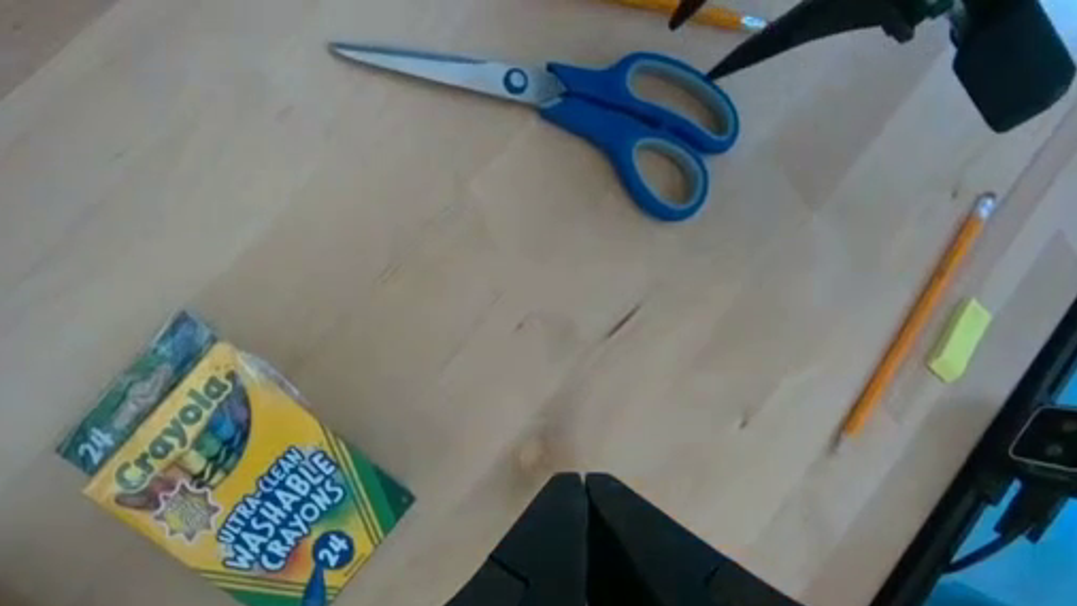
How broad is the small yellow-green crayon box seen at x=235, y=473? 7.2 centimetres
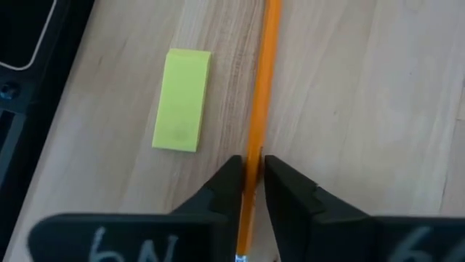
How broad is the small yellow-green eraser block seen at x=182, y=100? 1.9 centimetres
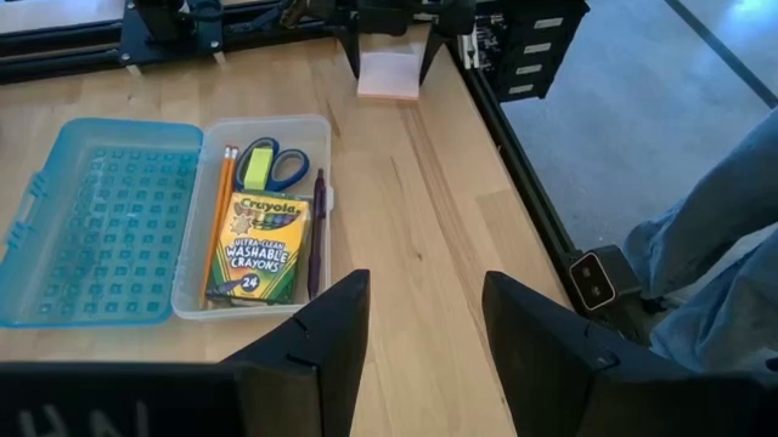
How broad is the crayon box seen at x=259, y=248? 7.7 centimetres
